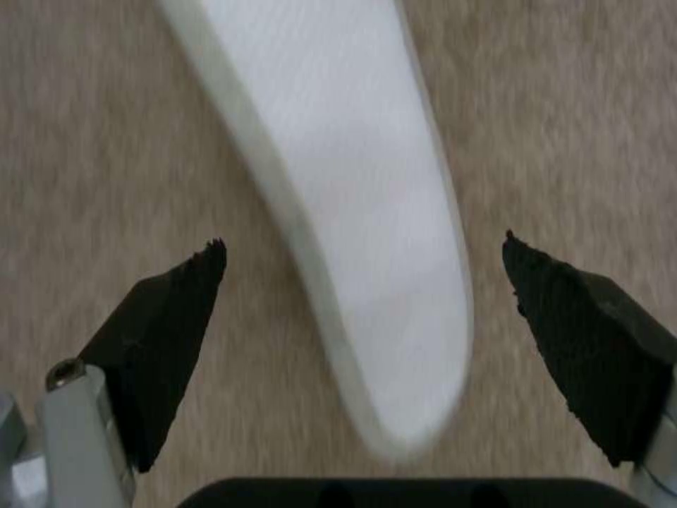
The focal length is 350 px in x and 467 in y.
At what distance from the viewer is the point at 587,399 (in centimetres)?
8.4

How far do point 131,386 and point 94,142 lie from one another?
0.352 feet

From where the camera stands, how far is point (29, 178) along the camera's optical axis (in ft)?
0.444

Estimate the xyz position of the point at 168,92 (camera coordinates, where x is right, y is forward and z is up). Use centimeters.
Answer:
(-7.5, 14.9, 5.3)

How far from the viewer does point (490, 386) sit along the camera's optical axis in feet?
0.631

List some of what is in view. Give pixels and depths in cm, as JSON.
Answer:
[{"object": "flat white slipper", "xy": [352, 211], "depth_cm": 15.0}]

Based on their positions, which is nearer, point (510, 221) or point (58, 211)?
point (58, 211)

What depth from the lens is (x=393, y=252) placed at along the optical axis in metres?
0.156

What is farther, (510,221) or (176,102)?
(510,221)

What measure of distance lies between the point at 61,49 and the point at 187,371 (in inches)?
4.69

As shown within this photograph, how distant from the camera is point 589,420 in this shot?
84mm

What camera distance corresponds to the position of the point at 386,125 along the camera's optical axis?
16.0 centimetres

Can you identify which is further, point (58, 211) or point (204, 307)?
point (58, 211)

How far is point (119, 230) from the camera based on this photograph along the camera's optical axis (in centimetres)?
14.5

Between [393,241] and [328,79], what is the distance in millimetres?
61

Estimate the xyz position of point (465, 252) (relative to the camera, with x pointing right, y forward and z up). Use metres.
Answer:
(0.065, 0.180, 0.001)

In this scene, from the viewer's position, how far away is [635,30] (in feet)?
0.712

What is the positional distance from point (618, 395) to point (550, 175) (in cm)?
15.3
